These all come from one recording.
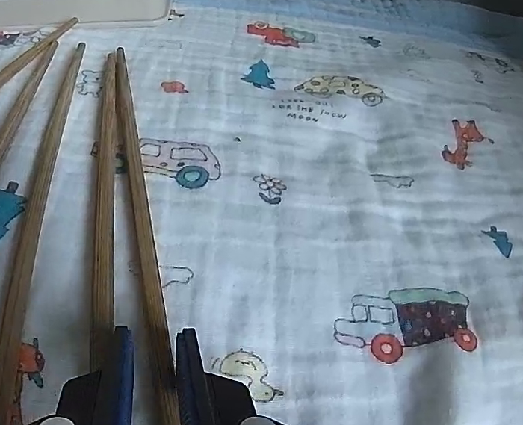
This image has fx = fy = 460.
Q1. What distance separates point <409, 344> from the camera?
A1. 14.8 centimetres

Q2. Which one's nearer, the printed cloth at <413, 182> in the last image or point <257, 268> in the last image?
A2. point <257, 268> in the last image

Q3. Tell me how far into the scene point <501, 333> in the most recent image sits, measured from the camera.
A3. 15.6 centimetres

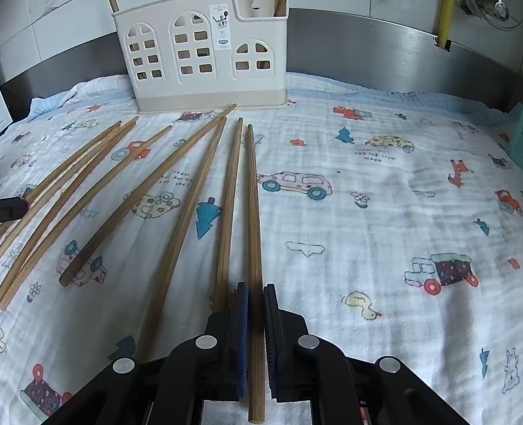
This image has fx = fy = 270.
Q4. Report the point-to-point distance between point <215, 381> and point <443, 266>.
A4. 14.8 centimetres

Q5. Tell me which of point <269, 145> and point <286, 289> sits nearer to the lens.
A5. point <286, 289>

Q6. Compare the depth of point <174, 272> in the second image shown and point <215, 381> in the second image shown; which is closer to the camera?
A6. point <215, 381> in the second image shown

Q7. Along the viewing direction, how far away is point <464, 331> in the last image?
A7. 10.2 centimetres

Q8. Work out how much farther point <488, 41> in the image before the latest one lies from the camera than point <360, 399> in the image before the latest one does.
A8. 23.8 centimetres

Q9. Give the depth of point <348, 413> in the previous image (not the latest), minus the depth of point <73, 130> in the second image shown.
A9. -16.1 centimetres

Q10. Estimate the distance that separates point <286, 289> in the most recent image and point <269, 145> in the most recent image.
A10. 13.7 centimetres

